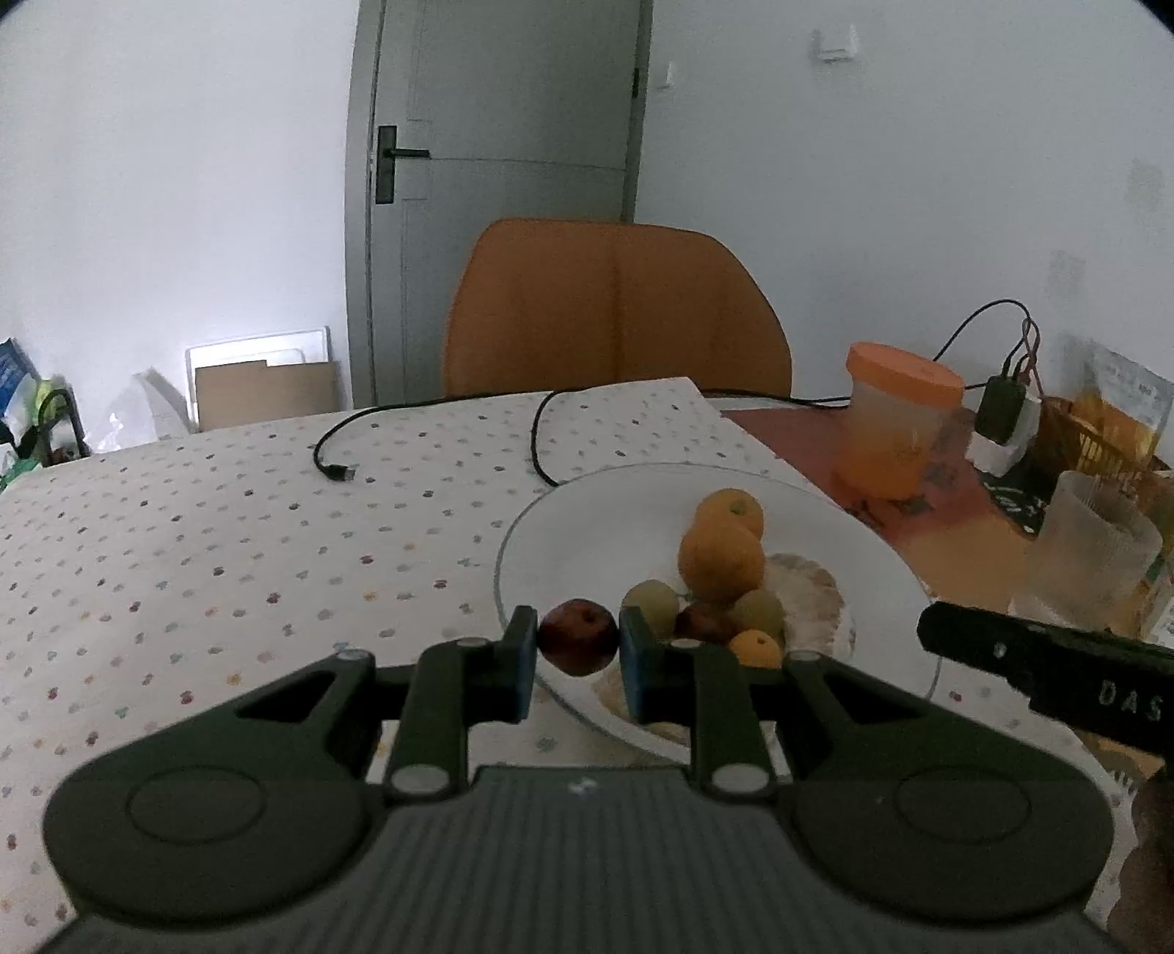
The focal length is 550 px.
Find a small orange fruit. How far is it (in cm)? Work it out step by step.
Location: (731, 501)
Opposite edges: (701, 502), (764, 518)
Apparent size = √((764 - 701)² + (518 - 502)²) = 65 px
Physical size ≈ 3.5 cm
Depth = focal length · physical size / apparent size = 550 · 3.5 / 65 = 29.6 cm
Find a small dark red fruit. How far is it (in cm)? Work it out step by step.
Location: (577, 634)
Opposite edges: (550, 612), (610, 661)
Apparent size = √((610 - 550)² + (661 - 612)²) = 77 px
Physical size ≈ 2.1 cm
Depth = focal length · physical size / apparent size = 550 · 2.1 / 77 = 15.0 cm
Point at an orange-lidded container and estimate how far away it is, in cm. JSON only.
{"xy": [902, 395], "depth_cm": 34.0}
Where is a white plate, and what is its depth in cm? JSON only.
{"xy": [605, 531], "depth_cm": 28.0}
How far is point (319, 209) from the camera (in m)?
1.244
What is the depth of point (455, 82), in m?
1.177
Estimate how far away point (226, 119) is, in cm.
98.5
